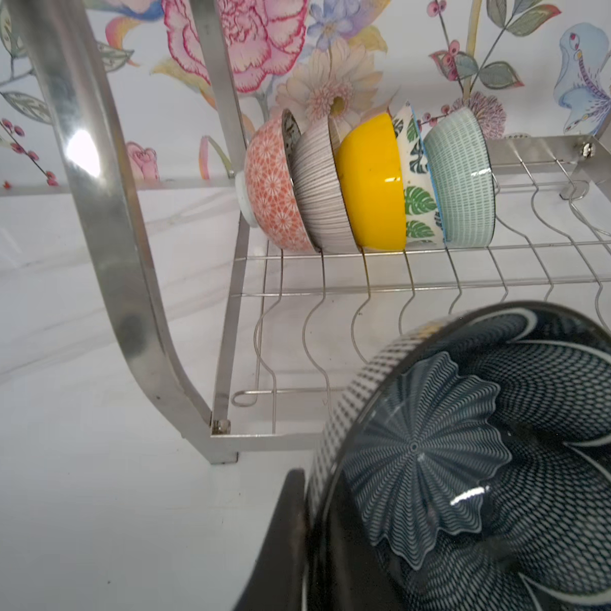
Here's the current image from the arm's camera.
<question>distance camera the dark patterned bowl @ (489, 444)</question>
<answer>12 cm.</answer>
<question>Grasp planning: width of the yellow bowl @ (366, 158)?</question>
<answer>4 cm.</answer>
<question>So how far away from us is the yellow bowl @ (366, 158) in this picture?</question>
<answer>26 cm.</answer>
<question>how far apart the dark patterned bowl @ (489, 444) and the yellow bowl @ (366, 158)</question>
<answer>20 cm.</answer>
